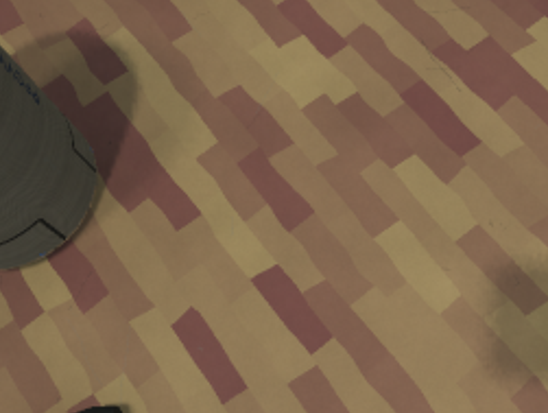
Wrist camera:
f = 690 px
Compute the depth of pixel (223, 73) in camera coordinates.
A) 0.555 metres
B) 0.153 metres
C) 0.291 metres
C)
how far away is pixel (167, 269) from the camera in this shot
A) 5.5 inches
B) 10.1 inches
B)
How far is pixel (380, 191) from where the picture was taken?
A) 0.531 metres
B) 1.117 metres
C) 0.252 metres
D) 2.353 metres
C)
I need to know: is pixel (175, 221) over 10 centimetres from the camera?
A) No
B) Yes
B)
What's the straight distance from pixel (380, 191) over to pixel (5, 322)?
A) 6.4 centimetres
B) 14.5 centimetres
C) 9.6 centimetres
B)
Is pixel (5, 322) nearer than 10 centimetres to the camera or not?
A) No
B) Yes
A)
